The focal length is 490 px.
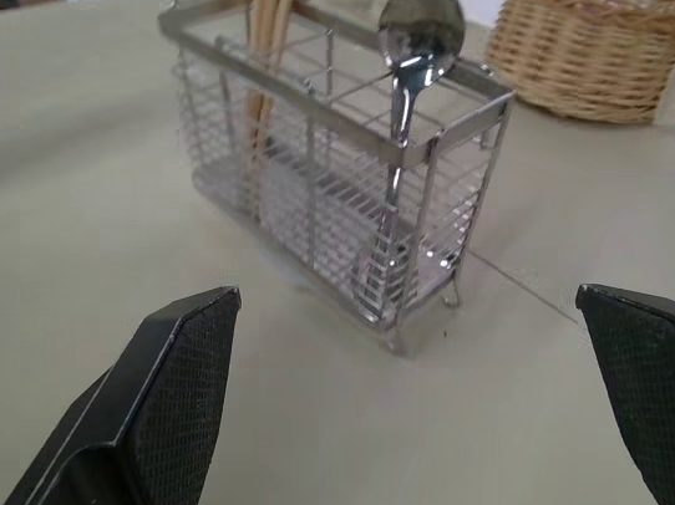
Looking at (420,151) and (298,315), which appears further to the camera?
(298,315)

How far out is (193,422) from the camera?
7.4 centimetres

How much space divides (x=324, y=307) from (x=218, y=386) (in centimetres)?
22.7

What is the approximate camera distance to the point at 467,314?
12.40 inches

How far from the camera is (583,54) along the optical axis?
1.546ft

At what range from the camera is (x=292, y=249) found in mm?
336

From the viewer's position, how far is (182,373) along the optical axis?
71mm

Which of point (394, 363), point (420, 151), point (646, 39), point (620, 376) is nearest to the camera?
point (620, 376)

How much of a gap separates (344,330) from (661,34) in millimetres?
406

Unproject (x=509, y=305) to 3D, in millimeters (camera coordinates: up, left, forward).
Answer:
(-35, -113, 323)

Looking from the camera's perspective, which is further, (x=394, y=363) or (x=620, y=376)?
(x=394, y=363)

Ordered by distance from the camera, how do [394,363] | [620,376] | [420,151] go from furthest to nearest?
[394,363], [420,151], [620,376]

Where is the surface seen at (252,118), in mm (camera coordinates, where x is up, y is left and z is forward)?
(81, 52, 303)

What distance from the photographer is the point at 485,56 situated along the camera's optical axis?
1.836 feet

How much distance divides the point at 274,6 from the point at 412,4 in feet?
0.397

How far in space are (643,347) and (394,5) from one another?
21.3 cm

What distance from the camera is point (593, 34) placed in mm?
459

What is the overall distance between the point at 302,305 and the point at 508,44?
0.383 meters

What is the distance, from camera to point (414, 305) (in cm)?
28.8

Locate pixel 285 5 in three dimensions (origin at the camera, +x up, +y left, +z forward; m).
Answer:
(0.152, 0.032, 0.308)

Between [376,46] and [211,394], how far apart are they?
0.818 ft

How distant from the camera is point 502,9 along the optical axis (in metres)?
0.543
